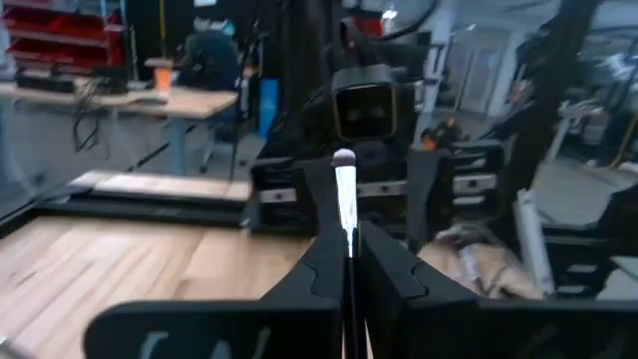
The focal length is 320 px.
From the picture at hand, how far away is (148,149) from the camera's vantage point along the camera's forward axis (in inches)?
103.38

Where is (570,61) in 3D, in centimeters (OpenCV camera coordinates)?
(33.0, -16.0, 42.2)

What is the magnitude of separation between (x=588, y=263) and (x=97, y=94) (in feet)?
6.479

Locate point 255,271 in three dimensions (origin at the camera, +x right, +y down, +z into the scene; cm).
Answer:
(-8.4, 11.4, 41.0)

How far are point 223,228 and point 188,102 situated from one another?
1.436 m

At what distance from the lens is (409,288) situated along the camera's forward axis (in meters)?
0.063

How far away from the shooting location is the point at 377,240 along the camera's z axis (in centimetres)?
8.9

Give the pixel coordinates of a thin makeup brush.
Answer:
(346, 203)

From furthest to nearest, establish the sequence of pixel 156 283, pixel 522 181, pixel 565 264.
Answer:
pixel 565 264 > pixel 522 181 > pixel 156 283

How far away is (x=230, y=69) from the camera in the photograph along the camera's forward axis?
2328 millimetres

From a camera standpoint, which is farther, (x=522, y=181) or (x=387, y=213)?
(x=522, y=181)

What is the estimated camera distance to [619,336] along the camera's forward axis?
35mm

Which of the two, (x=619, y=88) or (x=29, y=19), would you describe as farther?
(x=619, y=88)

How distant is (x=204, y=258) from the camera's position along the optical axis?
422 millimetres

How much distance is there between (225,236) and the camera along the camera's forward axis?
474 millimetres

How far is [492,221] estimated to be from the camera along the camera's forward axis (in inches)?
20.60

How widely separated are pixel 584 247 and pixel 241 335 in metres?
0.688

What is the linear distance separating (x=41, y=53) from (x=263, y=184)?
470.1 centimetres
